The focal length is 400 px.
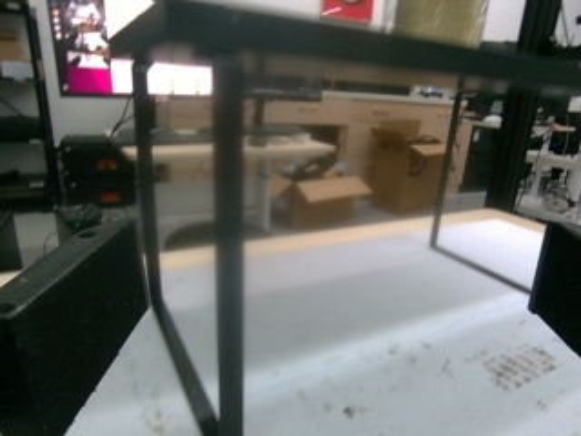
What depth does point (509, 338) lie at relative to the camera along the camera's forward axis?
0.329 m

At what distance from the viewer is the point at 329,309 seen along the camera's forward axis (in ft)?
1.179

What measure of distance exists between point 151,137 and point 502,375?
1.058 feet

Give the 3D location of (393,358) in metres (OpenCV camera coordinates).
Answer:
(0.078, 0.107, 0.297)

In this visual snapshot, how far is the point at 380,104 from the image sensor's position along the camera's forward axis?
108.80 inches

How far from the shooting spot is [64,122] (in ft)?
8.607

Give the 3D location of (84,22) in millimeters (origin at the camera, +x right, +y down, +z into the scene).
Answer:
(-688, -652, 1323)

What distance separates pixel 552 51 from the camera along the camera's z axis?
1.224 metres

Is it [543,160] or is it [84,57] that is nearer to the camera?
[84,57]

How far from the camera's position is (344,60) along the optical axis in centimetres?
16.3

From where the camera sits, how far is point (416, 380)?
0.276m

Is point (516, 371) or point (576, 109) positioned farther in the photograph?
point (576, 109)

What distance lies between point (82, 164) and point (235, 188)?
102.82 inches

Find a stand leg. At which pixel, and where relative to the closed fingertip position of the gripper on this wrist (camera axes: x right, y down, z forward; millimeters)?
(227, 273), offset (-37, 14, 45)

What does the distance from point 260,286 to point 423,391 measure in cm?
18.3

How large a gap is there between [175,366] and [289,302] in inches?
4.84

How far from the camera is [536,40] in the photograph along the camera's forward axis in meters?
1.250

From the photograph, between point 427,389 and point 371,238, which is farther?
point 371,238
